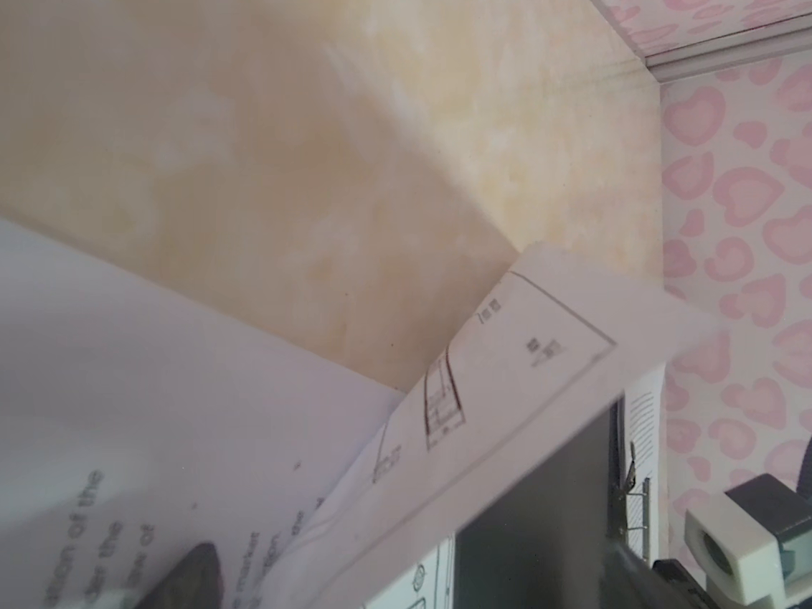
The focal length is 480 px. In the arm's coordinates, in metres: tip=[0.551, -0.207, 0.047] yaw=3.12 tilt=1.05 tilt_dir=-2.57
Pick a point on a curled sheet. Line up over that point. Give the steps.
Curled sheet: pixel (81, 428)
Spot straight below the gripper: (320, 544)
Error right in the image: about -0.043 m
Error up in the image: about 0.030 m
Image right, in the arm's axes = (cos(yaw), sin(yaw)) = (cos(3.12), sin(3.12)) = (-1.000, 0.022)
Image up, in the arm's axes = (-sin(yaw), cos(yaw)) = (-0.022, -1.000)
Move = error right * image right + error up * image up = -0.043 * (-1.000, 0.022) + 0.030 * (-0.022, -1.000) = (0.042, -0.031) m
New position = tip + move = (0.551, -0.207) + (0.042, -0.031) = (0.593, -0.238) m
Distance to move = sqrt(0.042^2 + (-0.031)^2) = 0.052 m
Lined up before moving (within 0.02 m)? 0.052 >= 0.02, so no
